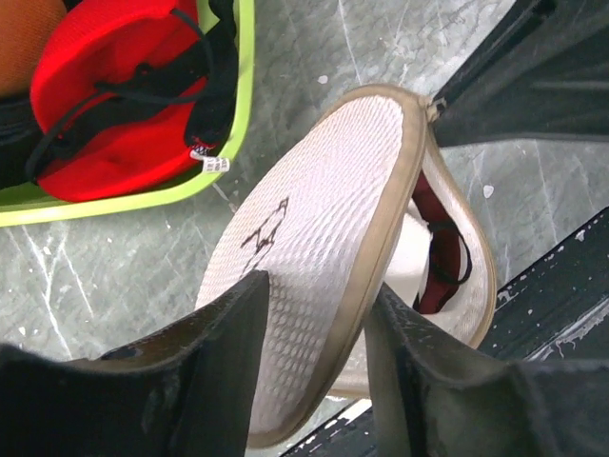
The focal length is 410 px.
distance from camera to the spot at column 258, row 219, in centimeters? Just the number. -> 20
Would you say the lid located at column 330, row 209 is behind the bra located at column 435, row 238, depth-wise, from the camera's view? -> no
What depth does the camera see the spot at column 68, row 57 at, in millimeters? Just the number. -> 215
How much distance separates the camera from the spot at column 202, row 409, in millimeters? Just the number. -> 72
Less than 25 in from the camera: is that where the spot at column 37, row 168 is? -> yes
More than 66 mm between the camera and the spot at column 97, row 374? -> no
